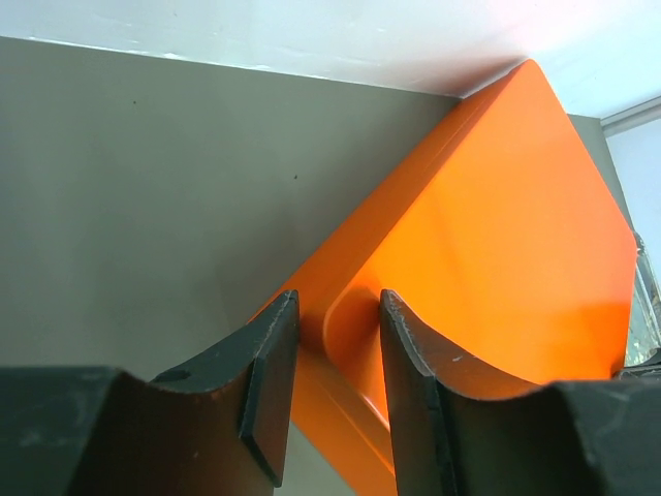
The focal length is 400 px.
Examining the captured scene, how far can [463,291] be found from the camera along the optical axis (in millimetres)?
183

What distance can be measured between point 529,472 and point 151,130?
184 millimetres

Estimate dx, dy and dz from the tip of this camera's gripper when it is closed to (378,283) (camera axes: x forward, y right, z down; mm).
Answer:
(2, 15, -6)

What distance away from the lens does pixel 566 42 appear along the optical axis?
0.318 meters

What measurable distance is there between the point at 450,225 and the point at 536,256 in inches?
3.13

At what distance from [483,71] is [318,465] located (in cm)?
30.9

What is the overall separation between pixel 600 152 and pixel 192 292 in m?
0.698

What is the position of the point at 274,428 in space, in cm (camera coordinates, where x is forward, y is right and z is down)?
(9.6, -1.5, 4.3)

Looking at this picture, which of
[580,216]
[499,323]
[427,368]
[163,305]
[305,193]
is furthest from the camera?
[580,216]

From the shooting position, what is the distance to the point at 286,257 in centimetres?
20.7

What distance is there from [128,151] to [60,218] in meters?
0.039

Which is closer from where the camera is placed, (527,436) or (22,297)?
(527,436)

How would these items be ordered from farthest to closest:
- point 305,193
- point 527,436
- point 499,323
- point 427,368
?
point 305,193 > point 499,323 > point 427,368 > point 527,436

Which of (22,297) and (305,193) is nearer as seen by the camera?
(22,297)

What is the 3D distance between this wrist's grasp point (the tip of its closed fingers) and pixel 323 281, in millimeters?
12

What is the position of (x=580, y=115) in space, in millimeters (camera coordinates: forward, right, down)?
(610, 375, -204)

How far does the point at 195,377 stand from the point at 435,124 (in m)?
0.306

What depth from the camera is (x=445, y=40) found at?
256mm

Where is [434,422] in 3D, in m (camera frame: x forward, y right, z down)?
(0.062, 0.015, 0.027)

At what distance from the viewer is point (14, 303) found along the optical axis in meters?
0.134

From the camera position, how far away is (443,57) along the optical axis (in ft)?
0.914

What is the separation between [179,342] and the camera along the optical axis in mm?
165

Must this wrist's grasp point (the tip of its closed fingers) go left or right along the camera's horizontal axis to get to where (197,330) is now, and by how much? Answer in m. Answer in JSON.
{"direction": "left", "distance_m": 0.059}

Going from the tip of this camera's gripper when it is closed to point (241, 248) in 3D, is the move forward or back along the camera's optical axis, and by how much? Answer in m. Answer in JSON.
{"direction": "forward", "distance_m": 0.042}

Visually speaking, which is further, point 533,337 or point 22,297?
point 533,337

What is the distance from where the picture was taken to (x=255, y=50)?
0.204 m

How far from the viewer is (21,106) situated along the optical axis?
14.6 cm
